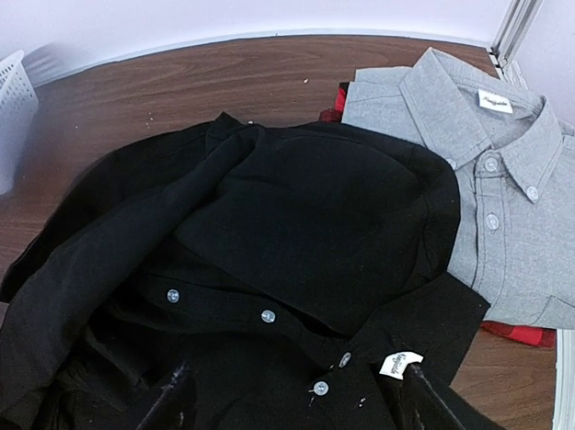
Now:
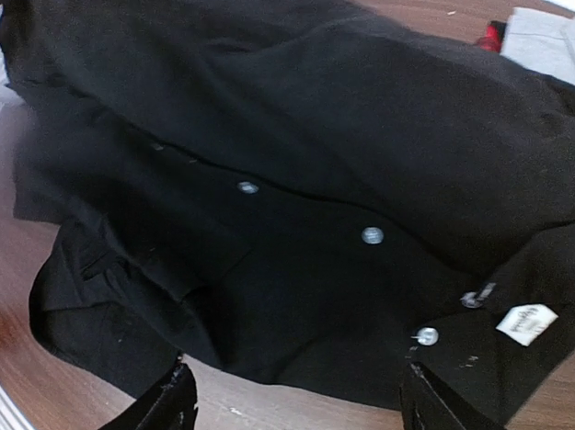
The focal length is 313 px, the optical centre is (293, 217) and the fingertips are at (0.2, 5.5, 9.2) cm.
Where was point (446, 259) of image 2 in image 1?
[321, 327]
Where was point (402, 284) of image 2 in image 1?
[292, 351]
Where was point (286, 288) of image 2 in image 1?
[206, 364]
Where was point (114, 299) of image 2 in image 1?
[79, 388]
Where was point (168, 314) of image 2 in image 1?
[125, 395]
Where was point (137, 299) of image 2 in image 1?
[97, 386]
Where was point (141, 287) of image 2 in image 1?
[99, 377]
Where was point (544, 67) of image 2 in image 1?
[381, 129]
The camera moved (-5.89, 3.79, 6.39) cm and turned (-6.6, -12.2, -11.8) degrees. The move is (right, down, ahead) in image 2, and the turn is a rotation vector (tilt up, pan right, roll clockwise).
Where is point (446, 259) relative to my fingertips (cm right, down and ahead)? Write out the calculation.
In image 1: (321, 327)
Lens distortion: too large to triangulate
Depth by eye ≈ 18.8 cm
Right of the camera ≈ 10.1 cm
Down from the camera ≈ 2.8 cm
From the fingertips = (right, down, depth) - fingertips = (10.1, 2.8, 18.8) - (0.2, 5.5, 9.2) = (9.9, -2.7, 9.6) cm
If I closed now, would that point be between the fingertips? no
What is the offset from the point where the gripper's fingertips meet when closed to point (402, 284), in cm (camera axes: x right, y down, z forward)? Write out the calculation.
In image 1: (292, 351)
Lens distortion: too large to triangulate
Depth by eye ≈ 19.3 cm
Right of the camera ≈ 7.1 cm
Down from the camera ≈ 4.4 cm
From the fingertips = (right, down, depth) - fingertips = (7.1, 4.4, 19.3) - (0.2, 5.5, 9.2) = (6.9, -1.1, 10.1) cm
If I closed now, would that point be between the fingertips? no
